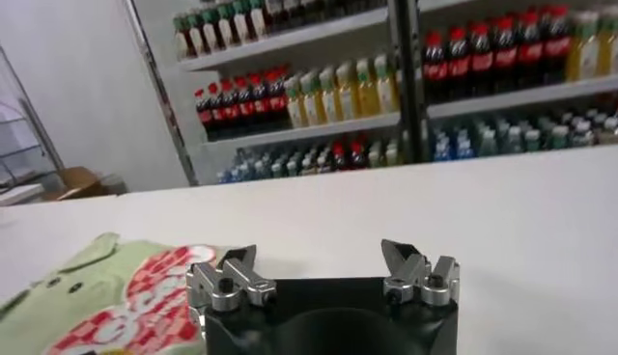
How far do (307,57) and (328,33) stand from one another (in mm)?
334

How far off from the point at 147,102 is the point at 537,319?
7.941ft

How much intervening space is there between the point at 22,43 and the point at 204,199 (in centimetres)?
267.0

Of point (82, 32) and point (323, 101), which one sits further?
point (82, 32)

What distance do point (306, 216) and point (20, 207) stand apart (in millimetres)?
867

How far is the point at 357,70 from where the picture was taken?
1.193 metres

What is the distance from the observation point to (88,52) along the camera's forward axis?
2137 mm

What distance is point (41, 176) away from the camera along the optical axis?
255.3cm

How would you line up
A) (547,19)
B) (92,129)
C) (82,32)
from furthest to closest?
(92,129) > (82,32) > (547,19)

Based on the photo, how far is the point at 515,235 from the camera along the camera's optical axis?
1.030 ft

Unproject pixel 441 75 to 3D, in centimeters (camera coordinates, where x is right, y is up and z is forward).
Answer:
(45.0, 36.8, 111.1)

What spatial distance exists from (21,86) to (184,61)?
6.553 feet

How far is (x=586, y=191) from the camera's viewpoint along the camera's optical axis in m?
0.354

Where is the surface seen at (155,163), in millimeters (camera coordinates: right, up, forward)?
(-1167, 134, 2377)

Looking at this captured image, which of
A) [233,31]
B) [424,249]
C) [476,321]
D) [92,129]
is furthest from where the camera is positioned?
[92,129]

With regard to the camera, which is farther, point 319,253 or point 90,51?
point 90,51

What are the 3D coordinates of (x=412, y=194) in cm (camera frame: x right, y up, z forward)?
(13.7, -1.8, 43.7)

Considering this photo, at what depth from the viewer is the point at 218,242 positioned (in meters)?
0.435

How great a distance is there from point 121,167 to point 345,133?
1.944 m

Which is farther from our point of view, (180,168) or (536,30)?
(180,168)

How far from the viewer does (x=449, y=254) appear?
0.310 m

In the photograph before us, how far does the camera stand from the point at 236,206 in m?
0.535

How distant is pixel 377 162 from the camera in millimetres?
1276
